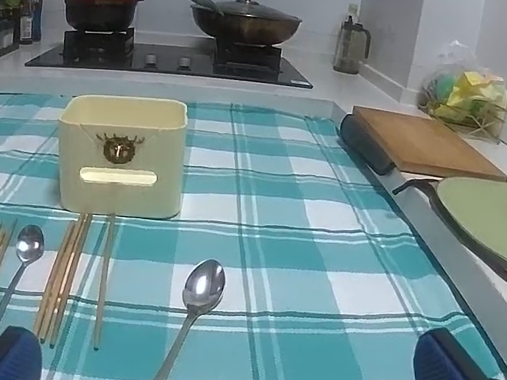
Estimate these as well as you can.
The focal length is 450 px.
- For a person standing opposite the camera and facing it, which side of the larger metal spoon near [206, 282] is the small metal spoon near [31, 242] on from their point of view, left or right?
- right
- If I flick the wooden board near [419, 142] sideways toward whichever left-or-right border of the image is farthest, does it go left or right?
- left
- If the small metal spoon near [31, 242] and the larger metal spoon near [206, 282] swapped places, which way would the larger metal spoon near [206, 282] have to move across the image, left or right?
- left
